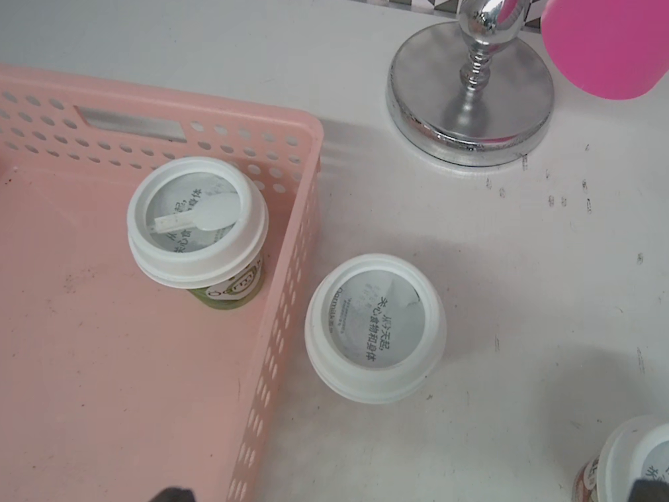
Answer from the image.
How long is a straight line from the fingertips to the white-lidded yogurt cup seen at (212,264)? I need it in inches.
=> 6.6 inches.
Along the line the hand is pointing, how far ahead of the fingertips does the chrome stand seen at (468,85) lie? I need it in inches.
=> 13.4 inches.
Horizontal alignment with the chrome stand seen at (468,85) requires moving which way, left or right?
=> Right.
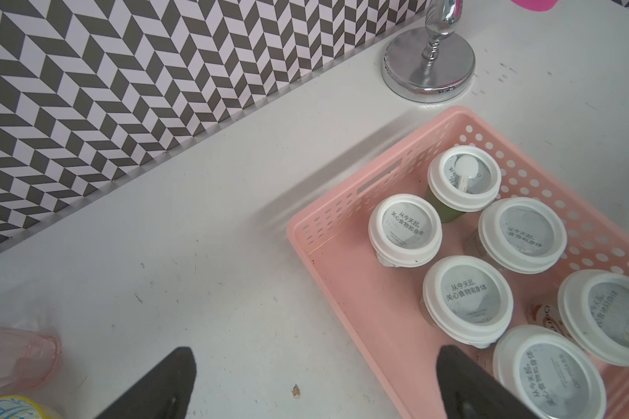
How long is a straight line from the fingertips to the yogurt cup seen at (406,227)? I need it in inches.
=> 8.1 inches.
Along the line the hand is pointing, how far ahead of the fingertips does the patterned bowl seen at (13,407) lie? I need it in inches.
=> 2.7 inches.
Horizontal alignment with the patterned bowl seen at (13,407) requires moving which way, left or right?
=> Left.
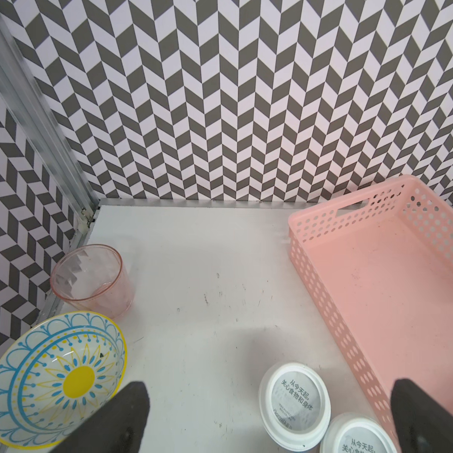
How long is a straight line from the fingertips to the patterned bowl seen at (57,373)? I need it in inches.
=> 12.2 inches.
Along the line the hand is pointing, how far ahead of the fingertips does the basket seen at (399,269) lie? I need it in inches.
=> 11.8 inches.
Horizontal alignment with the basket seen at (399,269) requires moving which way, left or right?
=> Right.
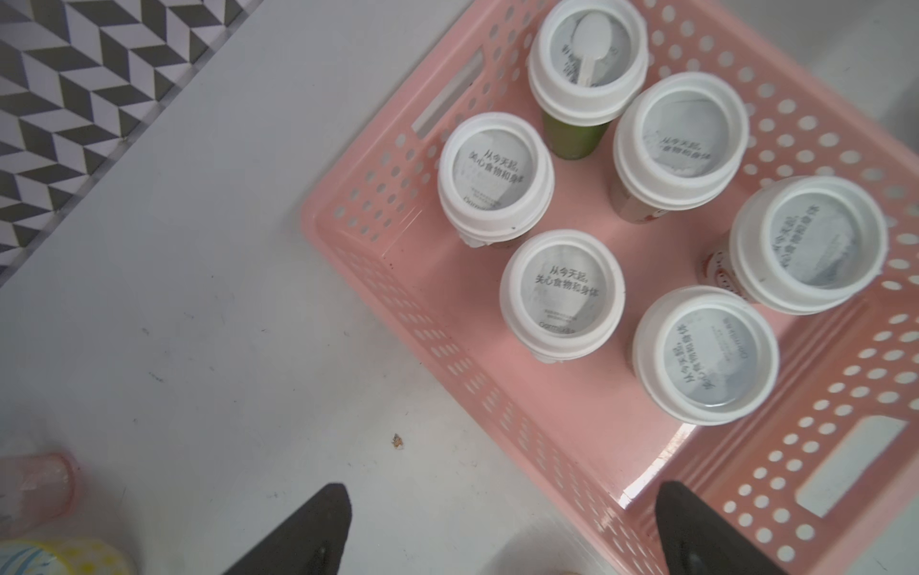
How long is a straight line from the fingertips to the white-lidded yogurt cup seen at (496,174)? I need it in inches.
=> 6.5 inches.
